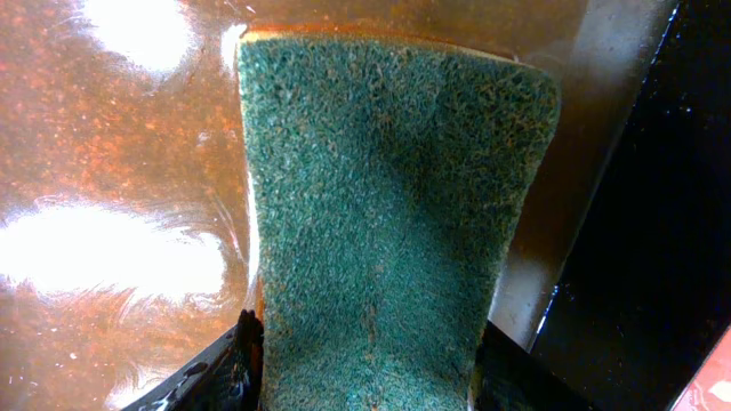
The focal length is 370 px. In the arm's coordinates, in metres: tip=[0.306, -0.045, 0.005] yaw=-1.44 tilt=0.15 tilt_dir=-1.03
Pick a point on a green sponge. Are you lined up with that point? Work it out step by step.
Green sponge: pixel (400, 127)
Where the gripper would land: (363, 337)
Offset right in the image ≈ 0.005 m
Offset up in the image ≈ 0.055 m
Image right, in the arm's axes = (cos(yaw), sin(yaw)) = (cos(-1.44), sin(-1.44)) = (0.130, -0.991)
Image up, in the arm's axes = (-sin(yaw), cos(yaw)) = (0.991, 0.130)
Move = offset right × image right + offset up × image up = 0.005 × (0.130, -0.991) + 0.055 × (0.991, 0.130) = (0.055, 0.002) m
Target = tip + move = (0.306, -0.045) + (0.055, 0.002) = (0.361, -0.043) m
Distance to move = √(0.055² + 0.002²) = 0.055 m
Lined up (within 0.02 m)? 0.055 ≥ 0.02, so no
